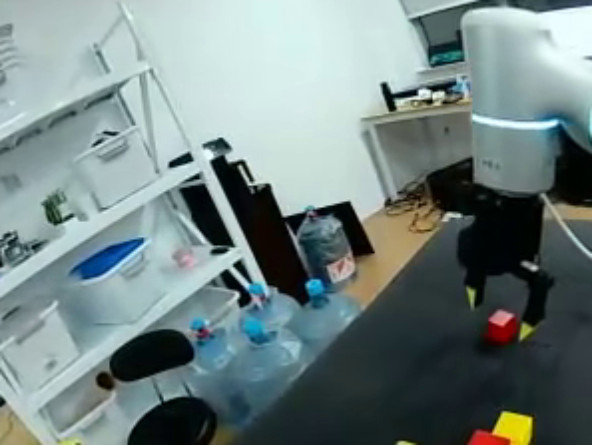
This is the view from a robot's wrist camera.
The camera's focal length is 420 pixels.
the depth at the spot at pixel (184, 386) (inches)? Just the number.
55.7
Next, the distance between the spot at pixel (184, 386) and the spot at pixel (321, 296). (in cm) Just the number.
60.4
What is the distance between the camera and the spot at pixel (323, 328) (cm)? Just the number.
142.7
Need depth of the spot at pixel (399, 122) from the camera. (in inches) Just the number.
122.7
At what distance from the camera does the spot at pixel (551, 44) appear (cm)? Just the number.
33.4
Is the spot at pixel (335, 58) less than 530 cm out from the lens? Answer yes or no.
yes
